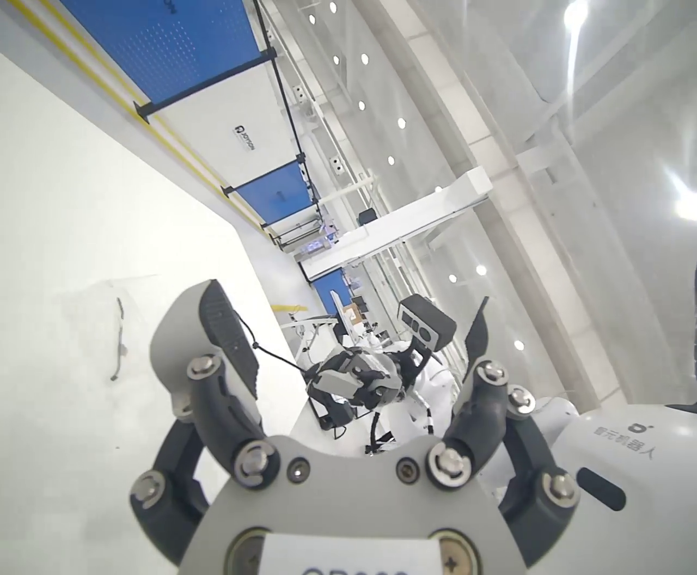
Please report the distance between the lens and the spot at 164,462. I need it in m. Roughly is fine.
0.07 m
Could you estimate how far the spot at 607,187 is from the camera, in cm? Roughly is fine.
305 cm
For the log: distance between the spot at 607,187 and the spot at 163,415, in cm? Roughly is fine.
460 cm
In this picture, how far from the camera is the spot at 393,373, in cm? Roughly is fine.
30 cm
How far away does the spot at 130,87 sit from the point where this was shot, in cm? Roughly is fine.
182 cm
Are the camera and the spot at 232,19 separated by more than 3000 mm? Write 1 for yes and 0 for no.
0
